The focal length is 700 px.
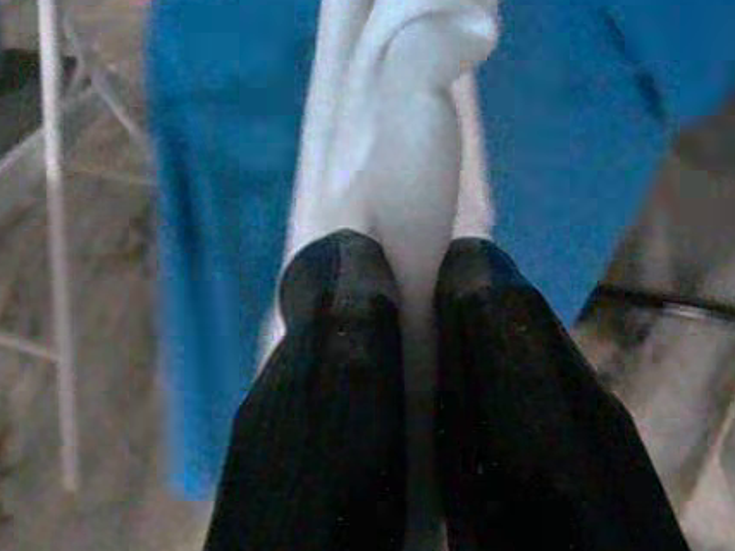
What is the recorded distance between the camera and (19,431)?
2.993 ft

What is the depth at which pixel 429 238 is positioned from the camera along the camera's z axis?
8.8 cm

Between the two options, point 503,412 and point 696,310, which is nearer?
point 503,412

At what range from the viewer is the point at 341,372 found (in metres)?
0.063

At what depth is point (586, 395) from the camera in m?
0.064

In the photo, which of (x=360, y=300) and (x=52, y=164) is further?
(x=52, y=164)

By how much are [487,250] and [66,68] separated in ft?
2.496

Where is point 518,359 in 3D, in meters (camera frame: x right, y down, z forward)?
(0.014, 0.008, 0.066)

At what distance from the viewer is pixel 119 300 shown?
3.396 ft

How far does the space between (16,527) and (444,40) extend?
92.1 cm

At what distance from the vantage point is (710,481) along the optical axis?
0.818 m

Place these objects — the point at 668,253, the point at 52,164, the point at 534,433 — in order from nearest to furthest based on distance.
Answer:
the point at 534,433 → the point at 52,164 → the point at 668,253

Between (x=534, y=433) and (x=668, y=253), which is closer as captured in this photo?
(x=534, y=433)

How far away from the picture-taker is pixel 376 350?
0.067 metres

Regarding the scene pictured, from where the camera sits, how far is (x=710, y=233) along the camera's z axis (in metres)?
1.029

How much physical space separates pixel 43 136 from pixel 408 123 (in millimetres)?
702

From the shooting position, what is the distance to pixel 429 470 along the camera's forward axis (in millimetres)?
76

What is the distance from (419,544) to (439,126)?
51 mm

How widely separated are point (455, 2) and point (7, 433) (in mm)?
979

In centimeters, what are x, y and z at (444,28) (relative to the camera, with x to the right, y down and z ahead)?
(1.1, -3.5, 9.7)

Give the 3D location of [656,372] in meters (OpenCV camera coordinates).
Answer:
(0.369, 0.123, 0.905)

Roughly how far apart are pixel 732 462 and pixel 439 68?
0.881 metres

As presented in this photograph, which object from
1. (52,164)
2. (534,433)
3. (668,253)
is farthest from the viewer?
(668,253)
